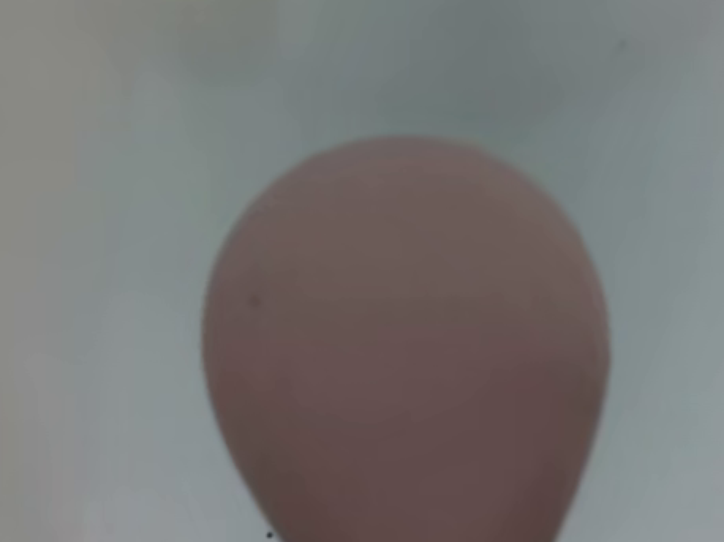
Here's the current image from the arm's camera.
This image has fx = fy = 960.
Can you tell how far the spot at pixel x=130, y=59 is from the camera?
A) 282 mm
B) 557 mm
A) 282 mm
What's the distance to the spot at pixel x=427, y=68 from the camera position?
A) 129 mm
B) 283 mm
B) 283 mm
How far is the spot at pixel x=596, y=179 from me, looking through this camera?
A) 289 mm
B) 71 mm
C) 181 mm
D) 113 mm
A) 289 mm
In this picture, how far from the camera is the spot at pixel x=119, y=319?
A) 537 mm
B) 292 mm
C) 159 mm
B) 292 mm
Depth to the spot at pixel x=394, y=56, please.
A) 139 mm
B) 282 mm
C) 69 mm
B) 282 mm
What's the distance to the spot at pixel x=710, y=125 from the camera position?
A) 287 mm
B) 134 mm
A) 287 mm
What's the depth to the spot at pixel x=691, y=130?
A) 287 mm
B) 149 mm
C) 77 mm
A) 287 mm
